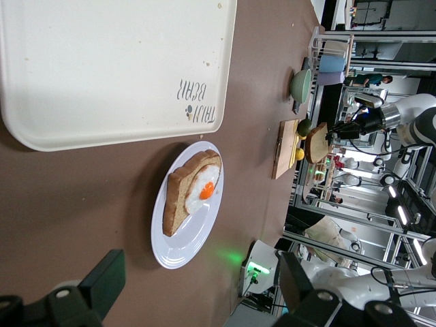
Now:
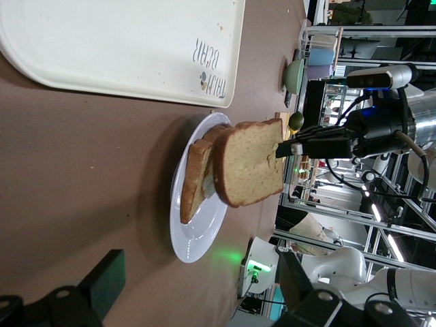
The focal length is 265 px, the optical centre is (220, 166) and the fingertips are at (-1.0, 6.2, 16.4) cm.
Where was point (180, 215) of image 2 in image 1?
[162, 230]
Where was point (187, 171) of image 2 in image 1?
[168, 195]
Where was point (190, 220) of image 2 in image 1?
[174, 233]
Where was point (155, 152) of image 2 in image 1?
[141, 179]
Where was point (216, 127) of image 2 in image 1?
[198, 154]
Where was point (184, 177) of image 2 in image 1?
[166, 199]
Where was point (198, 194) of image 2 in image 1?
[181, 211]
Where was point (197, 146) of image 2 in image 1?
[175, 175]
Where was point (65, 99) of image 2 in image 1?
[58, 155]
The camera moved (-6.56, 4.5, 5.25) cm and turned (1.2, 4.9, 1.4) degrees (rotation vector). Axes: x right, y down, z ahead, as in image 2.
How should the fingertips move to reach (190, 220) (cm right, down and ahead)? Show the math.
In image 1: (174, 233)
Lens distortion: small
Corrected for the turn = (174, 233) rotated by (-1.2, -4.9, -1.4) degrees = (152, 242)
Shift in x = 152 - 190 = -38 px
Pixels from centre = 152 - 220 = -68 px
Depth = (focal length * move right - pixels from centre * move ahead) / shift = (265 * (-6.56) - (-68) * 5.25) / (-38) = (-1738.4 - (-357)) / (-38) = -1381.4 / (-38) = 36.4 cm
Right of the camera = (x - centre x) * depth / focal length = (190 - 220) * 36.4 / 265 = -4.1 cm
Down from the camera = (y - centre y) * depth / focal length = (220 - 166) * 36.4 / 265 = 7.4 cm
From the fingertips = (right, down, depth) - fingertips = (-4.1, 7.4, 36.4) - (-1.0, 6.2, 16.4) = (-3.1, 1.2, 20.0) cm
Is that point where the fingertips would close? no
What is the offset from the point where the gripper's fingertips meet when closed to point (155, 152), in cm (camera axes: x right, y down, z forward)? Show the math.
In image 1: (141, 179)
Lens distortion: small
Corrected for the turn = (141, 179) rotated by (-1.2, -4.9, -1.4) degrees = (116, 187)
Shift in x = 116 - 155 = -39 px
Pixels from centre = 116 - 220 = -104 px
Depth = (focal length * move right - pixels from centre * move ahead) / shift = (265 * (-6.56) - (-104) * 5.25) / (-39) = (-1738.4 - (-546)) / (-39) = -1192.4 / (-39) = 30.6 cm
Right of the camera = (x - centre x) * depth / focal length = (155 - 220) * 30.6 / 265 = -7.5 cm
Down from the camera = (y - centre y) * depth / focal length = (152 - 166) * 30.6 / 265 = -1.6 cm
From the fingertips = (right, down, depth) - fingertips = (-7.5, -1.6, 30.6) - (-1.0, 6.2, 16.4) = (-6.5, -7.8, 14.2) cm
Is that point where the fingertips would close? no
